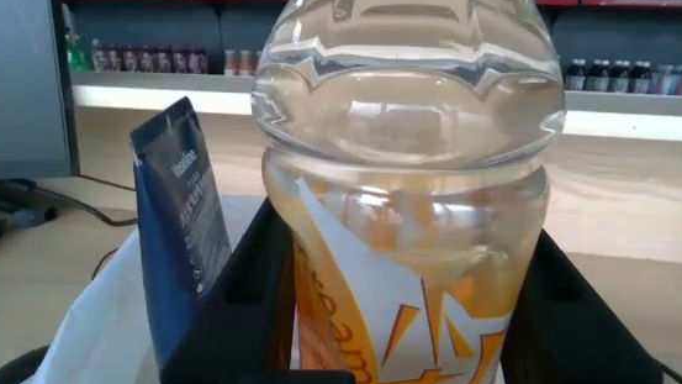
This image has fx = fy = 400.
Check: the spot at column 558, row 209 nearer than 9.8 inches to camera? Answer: Nope
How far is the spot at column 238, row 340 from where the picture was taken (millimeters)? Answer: It's roughly 70 millimeters from the lens.
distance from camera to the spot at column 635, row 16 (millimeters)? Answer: The depth is 1544 millimeters.
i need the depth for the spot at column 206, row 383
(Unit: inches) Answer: Its depth is about 2.5 inches.
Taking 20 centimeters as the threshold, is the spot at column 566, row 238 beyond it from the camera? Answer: Yep
